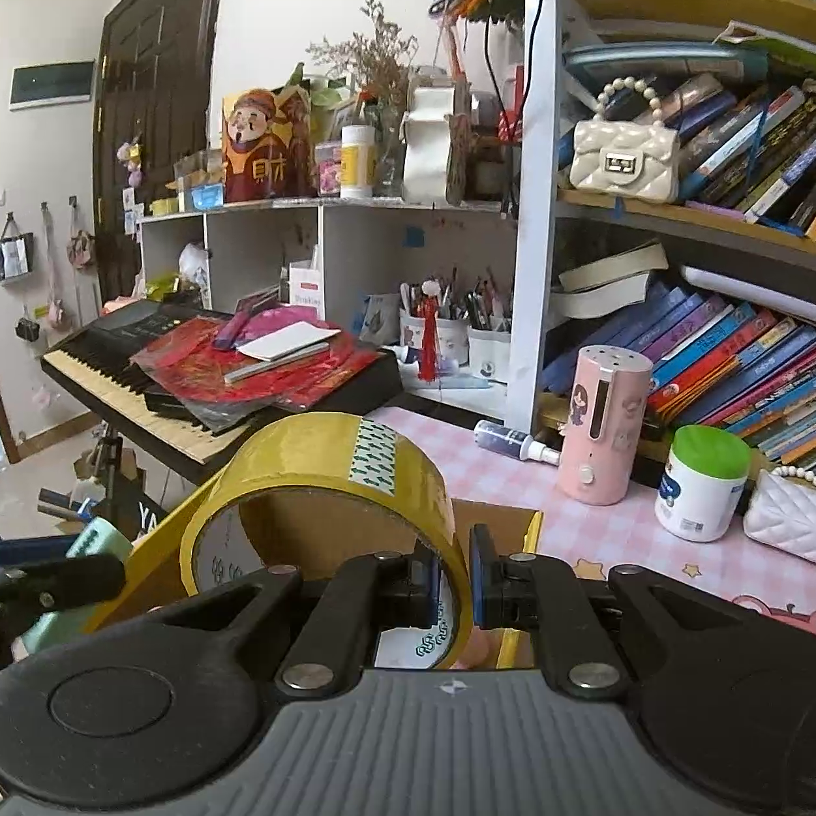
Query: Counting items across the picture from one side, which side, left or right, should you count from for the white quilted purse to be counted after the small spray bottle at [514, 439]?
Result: left
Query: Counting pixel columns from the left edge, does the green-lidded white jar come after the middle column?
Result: yes
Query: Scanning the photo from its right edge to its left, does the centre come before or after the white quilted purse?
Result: after
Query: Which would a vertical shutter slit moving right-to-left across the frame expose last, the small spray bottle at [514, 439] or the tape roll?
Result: the tape roll
